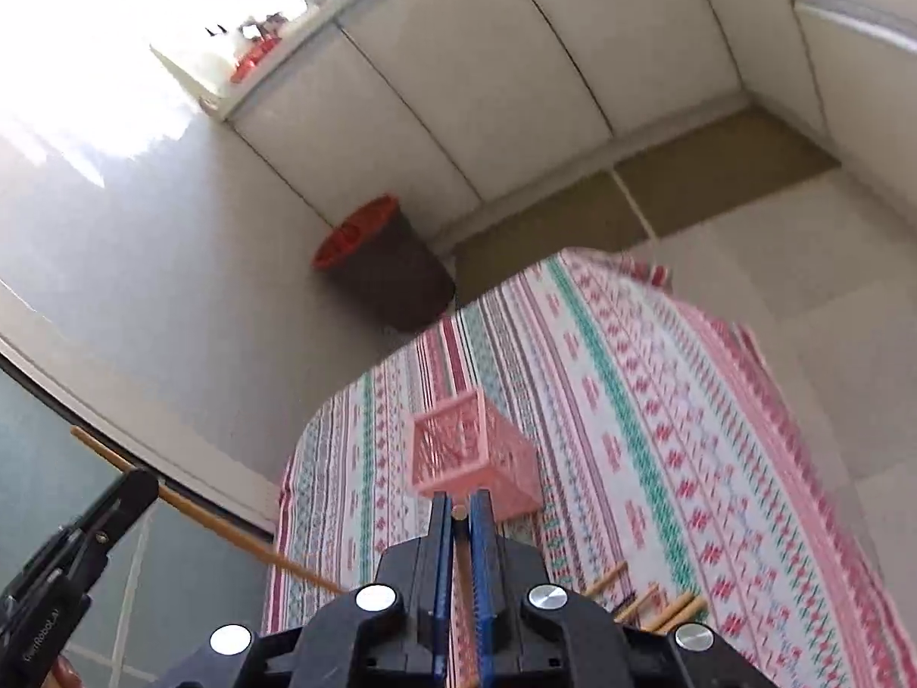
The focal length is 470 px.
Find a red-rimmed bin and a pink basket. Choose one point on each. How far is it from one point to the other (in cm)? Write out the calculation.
Red-rimmed bin: pixel (375, 259), depth ≈ 104.1 cm
Pink basket: pixel (463, 447), depth ≈ 42.4 cm
Difference across the image ≈ 41.1 cm
Depth difference = 104.1 - 42.4 = 61.7 cm
Straight-line distance = sqrt(difference across the image^2 + depth difference^2) = sqrt(41.1^2 + 61.7^2) = 74.1 cm
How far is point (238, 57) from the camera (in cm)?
109.4
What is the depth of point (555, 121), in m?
1.025
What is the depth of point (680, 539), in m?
0.314
